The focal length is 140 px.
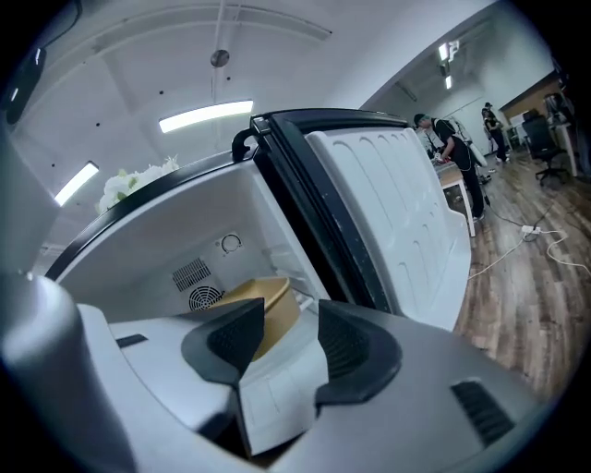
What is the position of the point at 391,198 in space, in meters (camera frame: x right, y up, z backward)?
(0.142, 0.051, -0.175)

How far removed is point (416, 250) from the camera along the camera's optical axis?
0.186 m

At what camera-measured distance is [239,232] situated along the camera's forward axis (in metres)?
0.335

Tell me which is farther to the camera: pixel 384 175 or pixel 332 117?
pixel 384 175

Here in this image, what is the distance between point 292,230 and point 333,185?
0.228ft

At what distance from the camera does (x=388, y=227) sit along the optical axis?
0.164m

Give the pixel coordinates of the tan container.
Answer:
(269, 309)

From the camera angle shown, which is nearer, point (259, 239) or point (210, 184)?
point (210, 184)

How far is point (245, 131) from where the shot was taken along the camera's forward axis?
0.417ft

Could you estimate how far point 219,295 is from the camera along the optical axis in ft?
0.960

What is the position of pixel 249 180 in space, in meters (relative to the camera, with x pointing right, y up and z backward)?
(-0.054, 0.066, -0.163)

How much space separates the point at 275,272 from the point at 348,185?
0.254 m

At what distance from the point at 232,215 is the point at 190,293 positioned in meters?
0.216

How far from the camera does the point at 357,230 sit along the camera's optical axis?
0.127m

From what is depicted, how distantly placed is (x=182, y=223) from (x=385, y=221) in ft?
0.934

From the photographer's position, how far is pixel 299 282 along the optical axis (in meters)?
0.199

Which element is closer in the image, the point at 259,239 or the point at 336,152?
the point at 336,152

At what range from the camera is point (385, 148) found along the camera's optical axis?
0.630 feet
